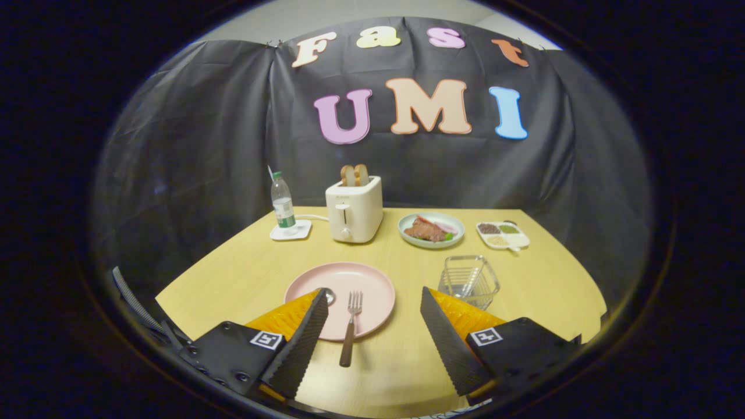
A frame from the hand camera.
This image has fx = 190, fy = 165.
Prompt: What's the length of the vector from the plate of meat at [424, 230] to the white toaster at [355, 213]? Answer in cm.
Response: Around 20.1 centimeters.

